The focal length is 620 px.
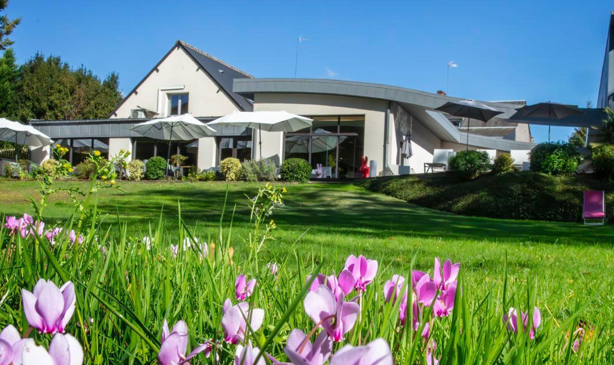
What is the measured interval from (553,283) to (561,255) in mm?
2643

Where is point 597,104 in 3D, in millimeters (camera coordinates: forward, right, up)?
(37108, 17624, 4696)

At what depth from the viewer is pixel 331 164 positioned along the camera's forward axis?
31.7 metres

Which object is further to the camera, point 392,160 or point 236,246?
point 392,160

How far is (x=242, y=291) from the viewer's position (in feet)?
5.93

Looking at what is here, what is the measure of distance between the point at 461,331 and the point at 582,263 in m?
4.80

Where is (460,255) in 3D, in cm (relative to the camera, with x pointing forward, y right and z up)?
(577, 147, -70)

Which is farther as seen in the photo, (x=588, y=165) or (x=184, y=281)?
(x=588, y=165)

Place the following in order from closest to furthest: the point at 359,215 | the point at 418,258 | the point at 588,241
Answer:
1. the point at 418,258
2. the point at 588,241
3. the point at 359,215

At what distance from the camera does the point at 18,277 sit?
217cm

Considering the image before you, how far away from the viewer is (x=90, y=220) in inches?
110

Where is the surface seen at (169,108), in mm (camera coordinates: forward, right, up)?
(36351, -7886, 4166)

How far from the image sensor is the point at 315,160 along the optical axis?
1280 inches

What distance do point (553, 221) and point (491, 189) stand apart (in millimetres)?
2311

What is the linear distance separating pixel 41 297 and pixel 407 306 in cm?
81

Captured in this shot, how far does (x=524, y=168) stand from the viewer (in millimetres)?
27400

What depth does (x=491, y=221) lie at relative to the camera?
14.3 metres

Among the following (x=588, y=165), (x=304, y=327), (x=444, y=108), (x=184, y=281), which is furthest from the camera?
(x=444, y=108)

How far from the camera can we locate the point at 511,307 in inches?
83.3

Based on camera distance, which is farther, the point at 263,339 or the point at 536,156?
the point at 536,156

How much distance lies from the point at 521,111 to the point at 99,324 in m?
24.6

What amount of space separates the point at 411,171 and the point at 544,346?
98.2 feet

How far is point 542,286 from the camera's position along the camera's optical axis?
3579mm
